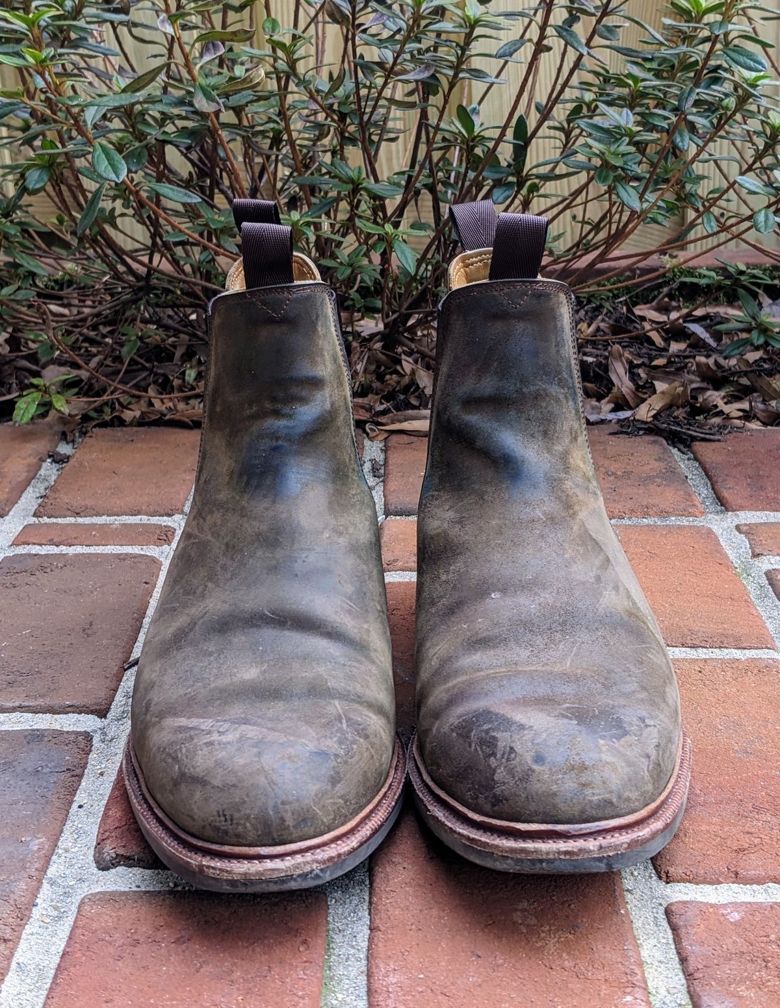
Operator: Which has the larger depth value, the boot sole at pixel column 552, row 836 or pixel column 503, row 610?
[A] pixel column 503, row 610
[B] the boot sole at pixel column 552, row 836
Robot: [A] pixel column 503, row 610
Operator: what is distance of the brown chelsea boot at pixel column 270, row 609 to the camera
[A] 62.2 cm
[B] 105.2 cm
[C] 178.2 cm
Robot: [A] 62.2 cm
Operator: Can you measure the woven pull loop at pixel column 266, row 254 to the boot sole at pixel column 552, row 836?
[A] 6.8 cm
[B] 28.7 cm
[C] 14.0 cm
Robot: [B] 28.7 cm
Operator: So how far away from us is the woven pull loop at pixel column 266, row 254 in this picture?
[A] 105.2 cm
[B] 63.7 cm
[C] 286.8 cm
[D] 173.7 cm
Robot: [B] 63.7 cm
